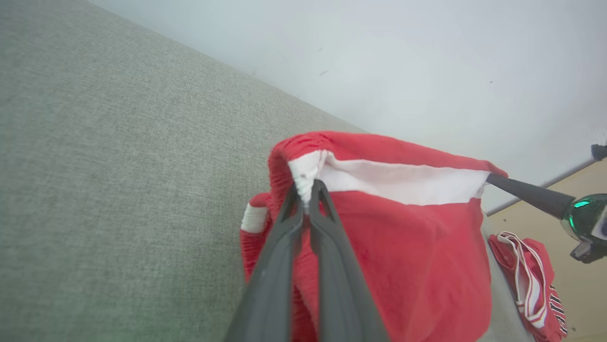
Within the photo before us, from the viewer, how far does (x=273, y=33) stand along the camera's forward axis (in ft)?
1.309

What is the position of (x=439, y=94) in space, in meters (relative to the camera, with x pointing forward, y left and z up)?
(0.561, -0.333, 0.213)

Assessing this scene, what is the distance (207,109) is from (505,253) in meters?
0.494

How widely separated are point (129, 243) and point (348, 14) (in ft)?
1.508

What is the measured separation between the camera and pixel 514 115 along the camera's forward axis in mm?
650

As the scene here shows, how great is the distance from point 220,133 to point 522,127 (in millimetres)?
916

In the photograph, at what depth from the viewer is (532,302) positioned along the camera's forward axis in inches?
12.35

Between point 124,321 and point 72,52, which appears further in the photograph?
point 72,52

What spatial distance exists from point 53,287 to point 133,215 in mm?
41

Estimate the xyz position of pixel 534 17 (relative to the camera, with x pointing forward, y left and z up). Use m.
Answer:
(0.442, -0.475, 0.337)

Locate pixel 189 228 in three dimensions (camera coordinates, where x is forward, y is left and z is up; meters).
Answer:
(0.127, 0.064, -0.027)

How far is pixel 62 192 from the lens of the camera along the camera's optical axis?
0.103 metres

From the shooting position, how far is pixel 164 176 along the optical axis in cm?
13.6

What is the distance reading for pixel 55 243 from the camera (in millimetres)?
92

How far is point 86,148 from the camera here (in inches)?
4.70

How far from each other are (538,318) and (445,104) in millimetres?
484

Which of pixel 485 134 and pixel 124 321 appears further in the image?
pixel 485 134

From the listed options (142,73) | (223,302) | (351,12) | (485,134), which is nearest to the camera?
(223,302)

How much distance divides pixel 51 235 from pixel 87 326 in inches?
1.64

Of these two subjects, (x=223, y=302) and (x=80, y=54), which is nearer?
(x=223, y=302)

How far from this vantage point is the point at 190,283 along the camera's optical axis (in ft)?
0.371

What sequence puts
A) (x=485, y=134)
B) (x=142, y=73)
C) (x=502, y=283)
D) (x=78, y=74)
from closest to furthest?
1. (x=78, y=74)
2. (x=142, y=73)
3. (x=502, y=283)
4. (x=485, y=134)

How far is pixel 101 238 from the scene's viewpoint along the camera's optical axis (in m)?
0.102
